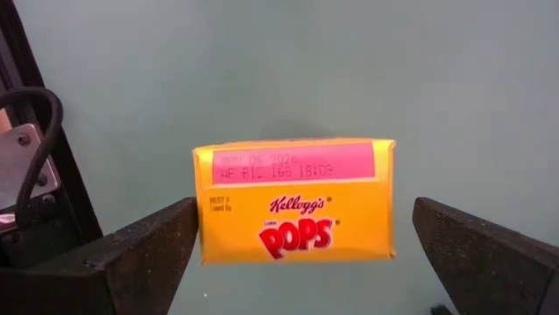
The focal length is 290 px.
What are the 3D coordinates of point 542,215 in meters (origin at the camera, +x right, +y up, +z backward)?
(0.207, -0.046, -0.220)

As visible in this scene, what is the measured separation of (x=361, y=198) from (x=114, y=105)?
0.22 metres

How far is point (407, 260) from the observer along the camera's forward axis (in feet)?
0.75

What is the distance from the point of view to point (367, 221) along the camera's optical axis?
3.72 inches

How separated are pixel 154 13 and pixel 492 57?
10.33 inches

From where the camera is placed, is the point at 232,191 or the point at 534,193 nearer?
the point at 232,191

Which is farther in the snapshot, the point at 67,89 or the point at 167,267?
the point at 67,89

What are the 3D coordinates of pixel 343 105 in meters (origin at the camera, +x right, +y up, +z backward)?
(0.050, 0.040, -0.222)

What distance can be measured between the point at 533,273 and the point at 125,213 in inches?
10.18

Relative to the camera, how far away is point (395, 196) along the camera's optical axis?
0.23 m

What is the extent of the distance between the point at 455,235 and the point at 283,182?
55 mm

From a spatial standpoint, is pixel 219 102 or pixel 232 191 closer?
pixel 232 191

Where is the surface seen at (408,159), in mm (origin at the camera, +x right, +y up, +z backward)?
(102, -1, -223)

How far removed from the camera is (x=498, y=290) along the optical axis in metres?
0.07

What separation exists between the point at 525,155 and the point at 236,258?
0.24 m

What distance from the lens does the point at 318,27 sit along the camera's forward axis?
0.22 metres

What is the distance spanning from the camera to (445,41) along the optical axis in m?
0.21

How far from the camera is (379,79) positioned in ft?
0.72

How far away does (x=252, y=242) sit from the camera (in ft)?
0.32

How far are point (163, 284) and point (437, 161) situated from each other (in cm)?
21.4

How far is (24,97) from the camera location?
22.4 cm
